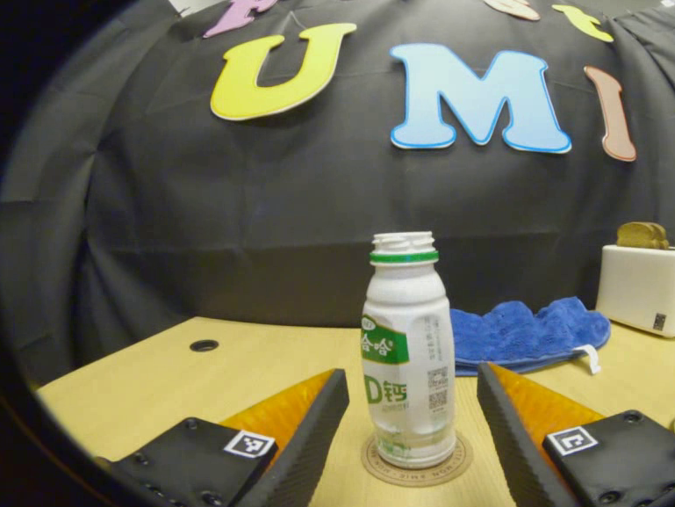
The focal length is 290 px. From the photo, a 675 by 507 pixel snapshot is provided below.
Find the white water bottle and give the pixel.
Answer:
[406, 352]

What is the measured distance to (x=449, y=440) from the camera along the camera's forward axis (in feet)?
0.489

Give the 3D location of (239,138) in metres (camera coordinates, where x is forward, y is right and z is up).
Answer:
(0.560, -0.237, 0.284)

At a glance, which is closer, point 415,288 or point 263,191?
point 415,288

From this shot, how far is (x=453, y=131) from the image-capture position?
459 millimetres

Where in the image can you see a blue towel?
[525,335]

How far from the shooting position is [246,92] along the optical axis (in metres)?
0.553

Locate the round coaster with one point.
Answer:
(459, 467)

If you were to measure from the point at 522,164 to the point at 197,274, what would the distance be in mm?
749

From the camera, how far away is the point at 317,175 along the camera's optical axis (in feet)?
1.716

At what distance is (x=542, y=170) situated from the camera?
42.5cm

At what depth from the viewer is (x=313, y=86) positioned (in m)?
0.513

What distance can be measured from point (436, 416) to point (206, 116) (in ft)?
2.573

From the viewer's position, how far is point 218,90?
57.5 centimetres

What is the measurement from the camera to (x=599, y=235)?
408 mm

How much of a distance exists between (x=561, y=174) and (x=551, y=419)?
0.576m

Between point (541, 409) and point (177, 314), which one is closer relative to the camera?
point (541, 409)

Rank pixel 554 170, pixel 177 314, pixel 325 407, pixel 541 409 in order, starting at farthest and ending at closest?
pixel 177 314 > pixel 554 170 > pixel 325 407 > pixel 541 409

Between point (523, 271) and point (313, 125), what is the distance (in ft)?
1.774

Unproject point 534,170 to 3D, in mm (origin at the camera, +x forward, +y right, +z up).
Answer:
(430, 376, 191)

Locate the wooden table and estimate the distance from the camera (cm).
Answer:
(197, 378), 33.4 cm
